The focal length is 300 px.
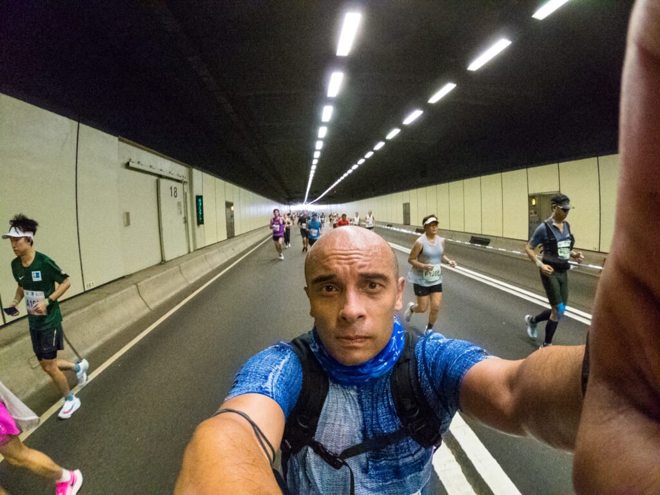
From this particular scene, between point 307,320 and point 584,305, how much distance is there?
21.6ft

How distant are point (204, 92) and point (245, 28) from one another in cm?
306

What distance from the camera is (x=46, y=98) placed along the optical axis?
19.0ft

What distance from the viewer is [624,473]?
40 cm

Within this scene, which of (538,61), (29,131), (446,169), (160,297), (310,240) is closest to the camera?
(29,131)

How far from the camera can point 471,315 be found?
672 cm

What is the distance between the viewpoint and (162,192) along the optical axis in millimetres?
12219

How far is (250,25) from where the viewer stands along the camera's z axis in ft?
18.3

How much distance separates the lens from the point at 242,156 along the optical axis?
18094 mm

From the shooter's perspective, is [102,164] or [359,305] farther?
[102,164]

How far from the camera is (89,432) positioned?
10.8 ft

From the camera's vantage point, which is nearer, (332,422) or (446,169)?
(332,422)

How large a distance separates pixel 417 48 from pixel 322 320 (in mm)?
7108

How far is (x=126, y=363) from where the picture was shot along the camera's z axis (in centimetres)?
490

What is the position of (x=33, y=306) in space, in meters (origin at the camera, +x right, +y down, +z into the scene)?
(-3.61, 0.72, 3.67)

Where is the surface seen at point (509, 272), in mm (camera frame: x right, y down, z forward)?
(6566, 931, 11023)

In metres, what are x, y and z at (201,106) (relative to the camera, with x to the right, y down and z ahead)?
(-3.80, -4.18, 8.91)

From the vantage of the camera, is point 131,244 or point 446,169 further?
point 446,169

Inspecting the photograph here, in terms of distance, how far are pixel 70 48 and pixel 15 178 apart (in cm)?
250

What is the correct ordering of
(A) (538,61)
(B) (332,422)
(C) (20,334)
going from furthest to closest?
(A) (538,61) → (C) (20,334) → (B) (332,422)

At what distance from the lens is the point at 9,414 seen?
246cm

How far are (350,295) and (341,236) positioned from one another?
0.36 m

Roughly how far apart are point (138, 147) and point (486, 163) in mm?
16261
